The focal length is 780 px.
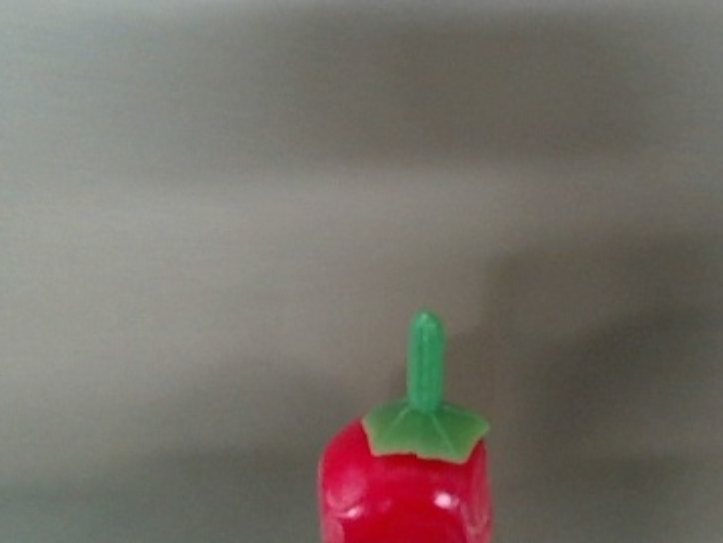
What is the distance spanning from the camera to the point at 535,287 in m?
0.157

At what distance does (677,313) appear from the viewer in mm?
156

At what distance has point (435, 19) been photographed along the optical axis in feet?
0.462

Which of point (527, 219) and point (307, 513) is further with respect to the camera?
point (307, 513)

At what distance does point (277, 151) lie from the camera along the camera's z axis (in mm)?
152

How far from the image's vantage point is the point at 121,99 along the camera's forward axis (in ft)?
0.497

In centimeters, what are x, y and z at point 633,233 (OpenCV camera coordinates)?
(5.5, -0.8, 15.1)

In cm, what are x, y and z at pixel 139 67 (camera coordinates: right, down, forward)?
(-4.0, -3.7, 14.9)

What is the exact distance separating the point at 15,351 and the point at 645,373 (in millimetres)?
135

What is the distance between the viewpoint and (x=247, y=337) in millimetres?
167

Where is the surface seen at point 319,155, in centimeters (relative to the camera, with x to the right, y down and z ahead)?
(-0.8, -2.2, 15.2)

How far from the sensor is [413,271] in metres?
0.158

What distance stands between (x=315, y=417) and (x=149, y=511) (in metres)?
0.048

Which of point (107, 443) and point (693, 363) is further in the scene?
point (107, 443)

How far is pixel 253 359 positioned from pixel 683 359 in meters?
0.093

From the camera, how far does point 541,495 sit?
6.89 inches

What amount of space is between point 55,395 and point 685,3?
15.1 centimetres

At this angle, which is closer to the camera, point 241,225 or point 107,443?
point 241,225

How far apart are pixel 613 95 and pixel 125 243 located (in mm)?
100

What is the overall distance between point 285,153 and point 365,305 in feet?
0.114

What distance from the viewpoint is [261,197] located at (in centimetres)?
15.6
